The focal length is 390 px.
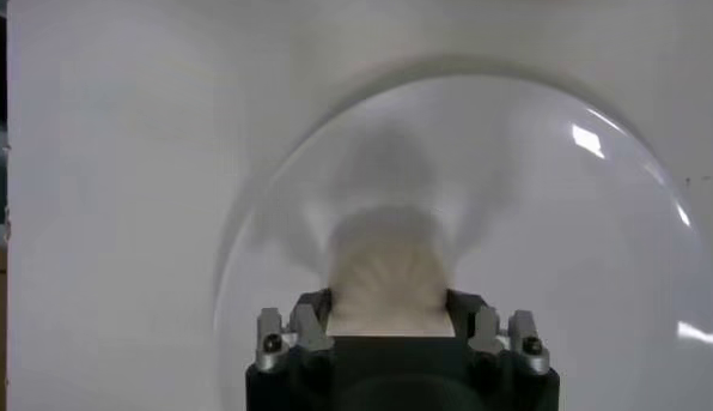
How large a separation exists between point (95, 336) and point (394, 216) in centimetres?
19.8

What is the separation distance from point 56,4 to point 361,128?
0.203 metres

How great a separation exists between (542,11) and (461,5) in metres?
0.057

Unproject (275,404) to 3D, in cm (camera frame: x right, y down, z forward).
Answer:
(-2.6, 6.4, 12.6)

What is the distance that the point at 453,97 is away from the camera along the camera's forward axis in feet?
0.760

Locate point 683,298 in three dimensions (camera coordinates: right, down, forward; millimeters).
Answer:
(220, 63, 253)

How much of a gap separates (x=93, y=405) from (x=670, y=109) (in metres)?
0.427

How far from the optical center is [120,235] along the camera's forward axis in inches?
9.67

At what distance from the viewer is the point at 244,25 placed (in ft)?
0.824

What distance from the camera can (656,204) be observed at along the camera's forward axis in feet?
0.815

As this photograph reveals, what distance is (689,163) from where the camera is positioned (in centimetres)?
26.7

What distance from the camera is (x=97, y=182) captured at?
24.5cm

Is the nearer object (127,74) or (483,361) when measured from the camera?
(483,361)

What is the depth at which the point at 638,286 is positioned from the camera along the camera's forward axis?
256mm

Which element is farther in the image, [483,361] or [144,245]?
[144,245]

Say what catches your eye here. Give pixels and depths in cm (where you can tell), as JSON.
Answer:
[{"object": "cream bun", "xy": [388, 278]}, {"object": "plate", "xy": [607, 225], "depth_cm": 25.4}]

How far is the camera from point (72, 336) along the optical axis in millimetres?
243
